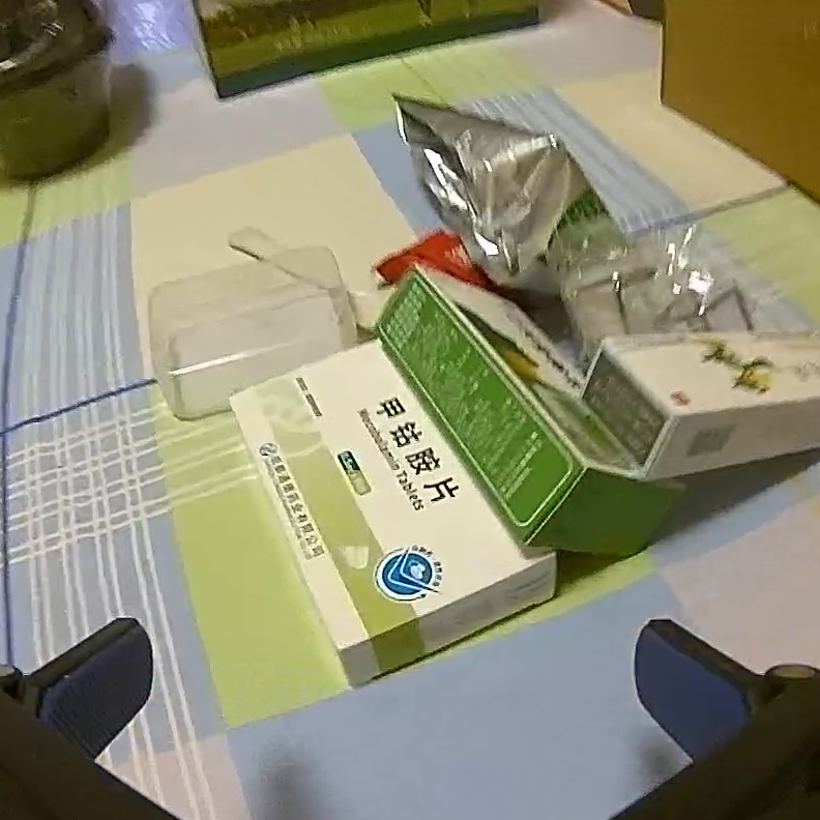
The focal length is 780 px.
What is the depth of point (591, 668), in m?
0.22
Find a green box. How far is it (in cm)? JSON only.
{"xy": [493, 382], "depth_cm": 23.7}
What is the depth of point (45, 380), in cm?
34.3
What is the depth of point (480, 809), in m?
0.20
